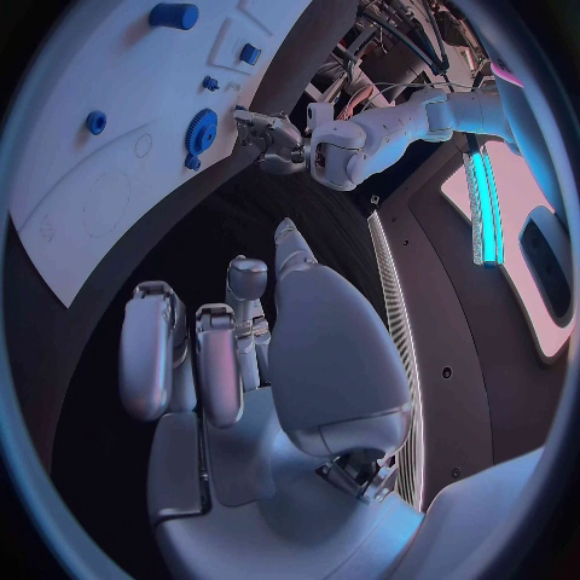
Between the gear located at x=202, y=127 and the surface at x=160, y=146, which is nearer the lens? Going with the surface at x=160, y=146.
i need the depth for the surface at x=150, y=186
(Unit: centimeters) Roughly 16 centimeters.
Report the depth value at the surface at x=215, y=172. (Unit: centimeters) Looks like 35 centimeters.
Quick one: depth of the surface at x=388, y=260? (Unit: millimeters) Maybe 1879 millimeters.
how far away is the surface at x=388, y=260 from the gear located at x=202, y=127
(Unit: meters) I'd say 2.26 meters.
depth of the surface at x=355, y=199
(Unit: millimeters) About 2414 millimeters.
